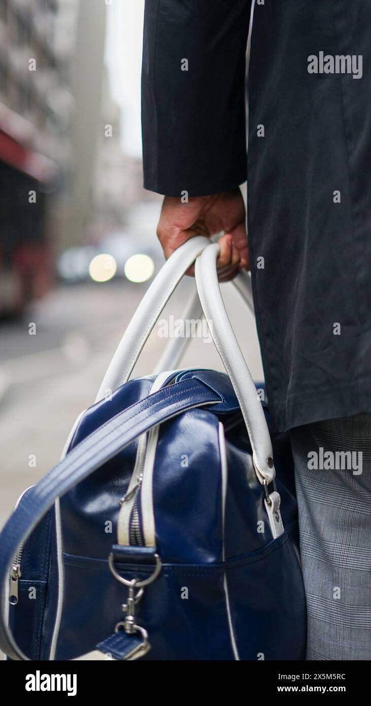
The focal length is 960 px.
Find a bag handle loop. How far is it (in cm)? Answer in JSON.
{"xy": [233, 361], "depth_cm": 97.0}
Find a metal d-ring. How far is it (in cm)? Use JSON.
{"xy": [136, 582], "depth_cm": 90.0}
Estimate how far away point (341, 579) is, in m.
0.981
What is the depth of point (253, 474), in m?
0.967
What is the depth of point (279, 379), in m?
1.030
